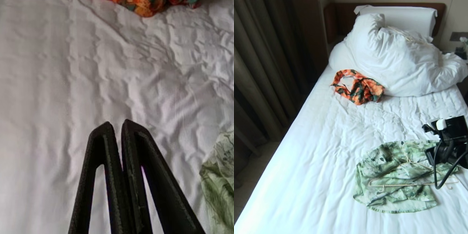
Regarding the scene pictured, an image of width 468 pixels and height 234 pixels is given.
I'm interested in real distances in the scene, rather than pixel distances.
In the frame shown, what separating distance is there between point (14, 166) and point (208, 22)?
63.4cm

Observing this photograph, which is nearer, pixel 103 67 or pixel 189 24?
pixel 103 67

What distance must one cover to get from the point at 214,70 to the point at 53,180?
0.466 metres

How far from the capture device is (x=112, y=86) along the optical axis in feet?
2.608

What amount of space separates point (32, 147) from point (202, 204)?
1.076 feet

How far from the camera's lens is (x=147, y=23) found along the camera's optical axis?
3.138 ft

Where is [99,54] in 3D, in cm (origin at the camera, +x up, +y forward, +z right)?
(14.5, 85.9, -4.5)

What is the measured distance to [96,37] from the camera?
89.5 centimetres

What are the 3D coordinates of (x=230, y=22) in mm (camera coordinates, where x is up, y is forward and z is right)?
(242, 979, 292)

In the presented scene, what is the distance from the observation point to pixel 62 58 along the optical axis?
0.839 meters

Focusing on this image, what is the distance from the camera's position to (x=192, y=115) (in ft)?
2.502

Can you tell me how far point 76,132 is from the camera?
2.316ft

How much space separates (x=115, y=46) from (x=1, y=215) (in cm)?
49.1

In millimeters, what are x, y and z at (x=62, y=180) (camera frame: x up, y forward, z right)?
(-116, 631, -99)

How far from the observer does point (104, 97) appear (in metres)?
0.773

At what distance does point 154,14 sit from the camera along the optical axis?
0.978m

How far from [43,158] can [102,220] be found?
16.7 cm

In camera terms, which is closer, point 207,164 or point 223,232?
point 223,232

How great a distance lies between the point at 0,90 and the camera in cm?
75.9

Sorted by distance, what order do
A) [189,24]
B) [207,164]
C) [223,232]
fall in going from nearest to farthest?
[223,232] < [207,164] < [189,24]

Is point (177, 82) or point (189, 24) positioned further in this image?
point (189, 24)

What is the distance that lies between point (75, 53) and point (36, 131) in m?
0.244

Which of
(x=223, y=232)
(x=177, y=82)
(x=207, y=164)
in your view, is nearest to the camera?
(x=223, y=232)
